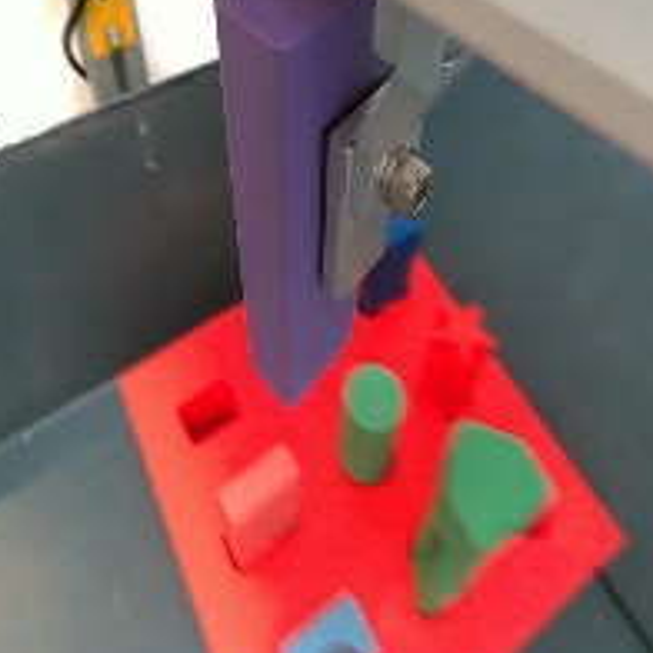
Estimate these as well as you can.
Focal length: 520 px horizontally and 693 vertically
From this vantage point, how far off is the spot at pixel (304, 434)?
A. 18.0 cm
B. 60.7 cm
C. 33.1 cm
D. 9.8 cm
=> C. 33.1 cm
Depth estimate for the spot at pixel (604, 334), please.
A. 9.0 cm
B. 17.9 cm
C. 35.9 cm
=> C. 35.9 cm
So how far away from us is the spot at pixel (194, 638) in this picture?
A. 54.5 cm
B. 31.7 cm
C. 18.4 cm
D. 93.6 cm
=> B. 31.7 cm
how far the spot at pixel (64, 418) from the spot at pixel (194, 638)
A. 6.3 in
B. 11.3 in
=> A. 6.3 in
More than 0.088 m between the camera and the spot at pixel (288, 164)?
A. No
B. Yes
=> B. Yes
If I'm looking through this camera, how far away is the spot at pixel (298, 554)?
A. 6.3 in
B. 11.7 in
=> B. 11.7 in
